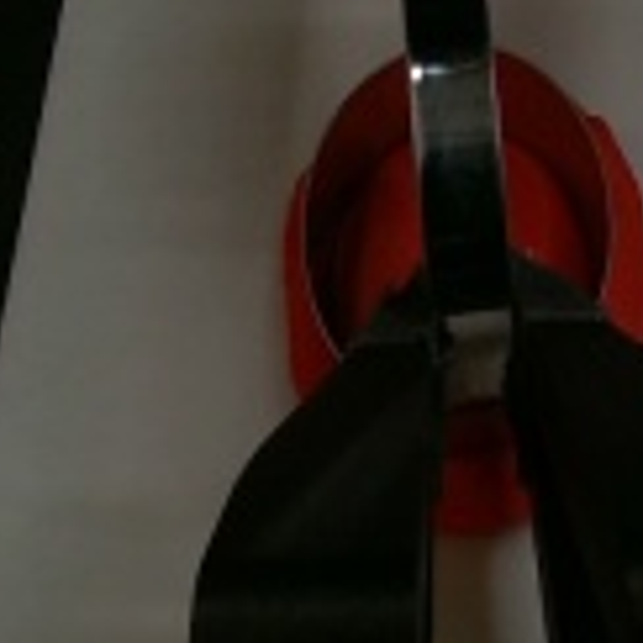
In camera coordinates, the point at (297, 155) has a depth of 0.193 m.
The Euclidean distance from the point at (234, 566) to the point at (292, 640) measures 0.008 m.
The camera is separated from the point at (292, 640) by 0.073 m.
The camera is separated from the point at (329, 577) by 0.076 m.
